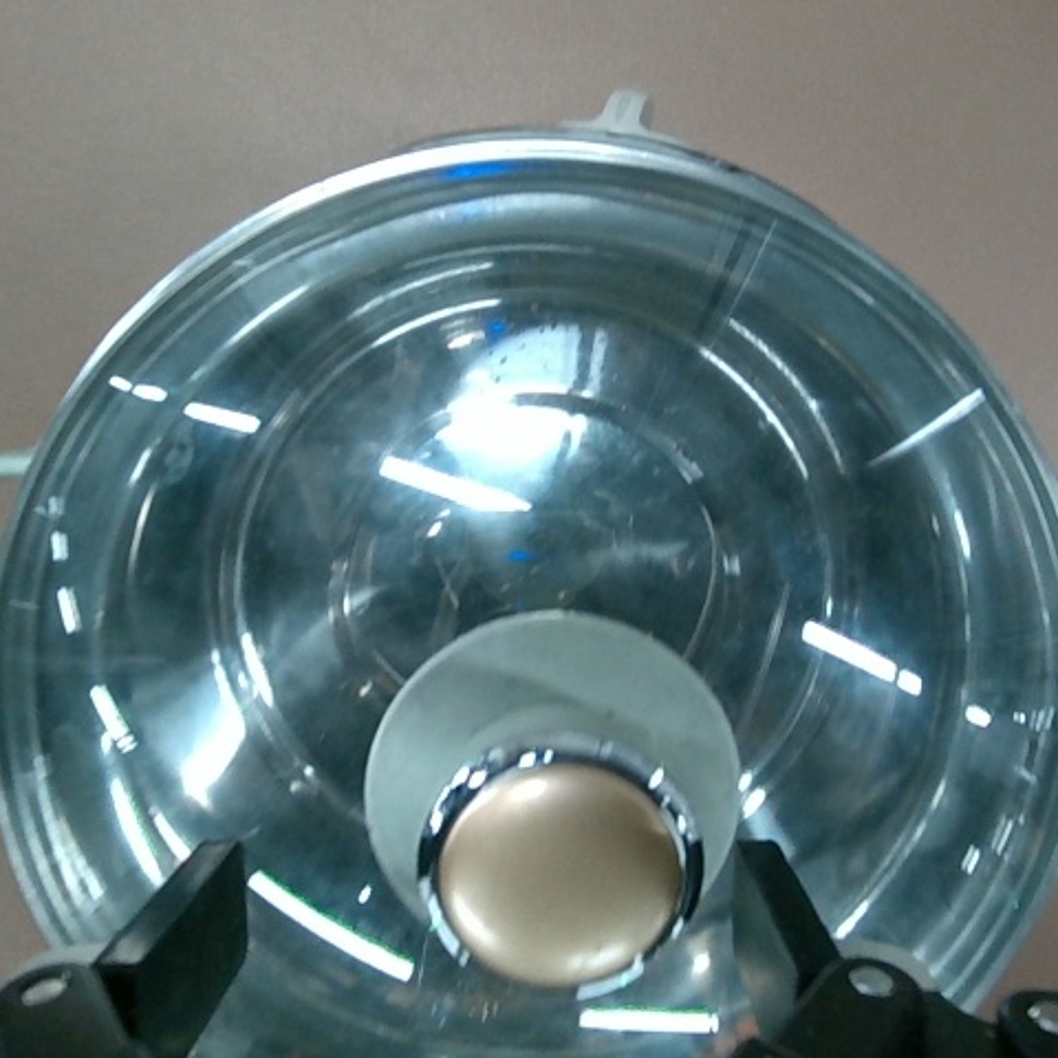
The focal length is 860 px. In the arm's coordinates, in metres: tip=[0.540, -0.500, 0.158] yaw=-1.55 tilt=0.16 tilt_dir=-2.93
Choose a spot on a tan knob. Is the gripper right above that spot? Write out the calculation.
Tan knob: at (560, 880)
Going straight down, the gripper lands at: (491, 861)
Offset right in the image ≈ 0.012 m
Offset up in the image ≈ 0.018 m (measured parallel to the ground, though from here the point appears below the landing spot)
Image right, in the arm's axes = (cos(yaw), sin(yaw)) = (cos(-1.55), sin(-1.55)) = (0.021, -1.000)
Image up, in the arm's axes = (-sin(yaw), cos(yaw)) = (1.000, 0.021)
Move = offset right · image right + offset up · image up = 0.012 · (0.021, -1.000) + 0.018 · (1.000, 0.021) = (0.018, -0.012) m
New position = tip + move = (0.540, -0.500) + (0.018, -0.012) = (0.558, -0.512) m
Length of the move = √(0.018² + (-0.012)²) = 0.022 m
Lined up (within 0.02 m)? 0.022 ≥ 0.02, so no
